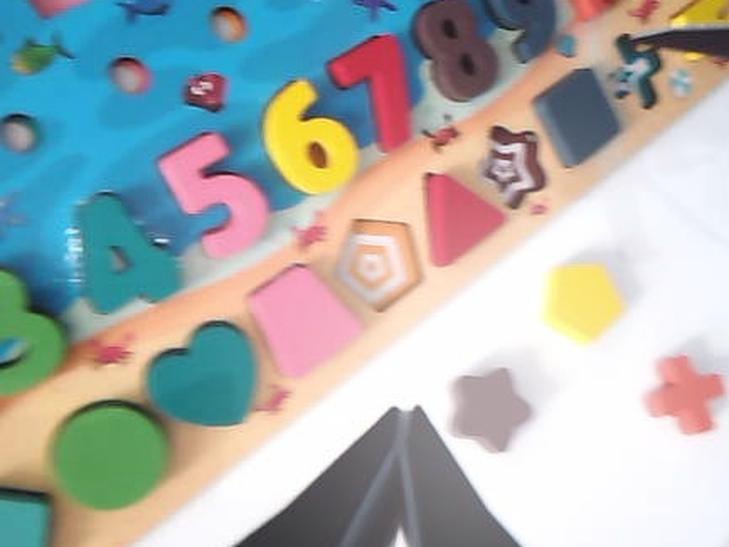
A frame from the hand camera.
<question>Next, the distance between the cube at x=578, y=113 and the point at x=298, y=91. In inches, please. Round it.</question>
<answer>4</answer>
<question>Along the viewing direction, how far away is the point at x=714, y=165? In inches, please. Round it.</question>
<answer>12</answer>
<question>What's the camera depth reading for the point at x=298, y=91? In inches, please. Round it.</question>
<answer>9</answer>
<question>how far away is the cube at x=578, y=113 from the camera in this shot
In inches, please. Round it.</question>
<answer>11</answer>
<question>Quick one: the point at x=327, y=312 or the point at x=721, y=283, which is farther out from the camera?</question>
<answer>point at x=721, y=283</answer>
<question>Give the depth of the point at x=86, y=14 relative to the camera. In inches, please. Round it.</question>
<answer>9</answer>
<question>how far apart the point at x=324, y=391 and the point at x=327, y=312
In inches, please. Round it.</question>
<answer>1</answer>
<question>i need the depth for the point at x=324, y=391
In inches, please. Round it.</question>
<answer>9</answer>
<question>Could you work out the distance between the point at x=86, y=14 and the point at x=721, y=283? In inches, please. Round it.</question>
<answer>10</answer>
